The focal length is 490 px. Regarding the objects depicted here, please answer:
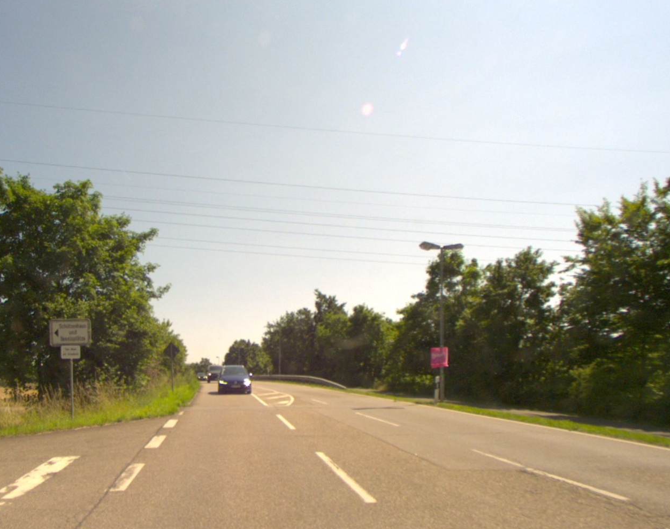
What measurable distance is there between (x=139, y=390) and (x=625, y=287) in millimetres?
19709

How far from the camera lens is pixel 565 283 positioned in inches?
986

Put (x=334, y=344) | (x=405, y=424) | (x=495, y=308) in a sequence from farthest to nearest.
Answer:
(x=334, y=344)
(x=495, y=308)
(x=405, y=424)

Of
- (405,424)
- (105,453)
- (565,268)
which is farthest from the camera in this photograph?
(565,268)

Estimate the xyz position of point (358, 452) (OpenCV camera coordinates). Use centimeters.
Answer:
(41, 333, 854)

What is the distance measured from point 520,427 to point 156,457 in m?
8.92

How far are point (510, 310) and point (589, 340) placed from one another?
3249mm

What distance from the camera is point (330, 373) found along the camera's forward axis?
5350 cm

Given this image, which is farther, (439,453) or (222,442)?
(222,442)

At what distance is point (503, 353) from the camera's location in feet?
84.8

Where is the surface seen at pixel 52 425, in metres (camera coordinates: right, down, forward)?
(-7.27, 4.02, 10.87)

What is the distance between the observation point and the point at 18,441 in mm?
9580

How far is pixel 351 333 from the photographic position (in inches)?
1825

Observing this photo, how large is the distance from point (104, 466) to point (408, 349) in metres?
32.3

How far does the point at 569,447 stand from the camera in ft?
31.7

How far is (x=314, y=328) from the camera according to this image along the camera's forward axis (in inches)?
2378

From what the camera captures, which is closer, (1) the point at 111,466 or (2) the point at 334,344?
(1) the point at 111,466

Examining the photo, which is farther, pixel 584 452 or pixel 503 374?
pixel 503 374

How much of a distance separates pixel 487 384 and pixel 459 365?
3476mm

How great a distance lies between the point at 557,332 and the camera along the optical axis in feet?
87.9

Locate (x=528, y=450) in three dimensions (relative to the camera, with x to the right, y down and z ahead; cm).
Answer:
(335, 337, 923)

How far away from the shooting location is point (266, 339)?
246 ft

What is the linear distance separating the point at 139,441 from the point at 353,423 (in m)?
5.76
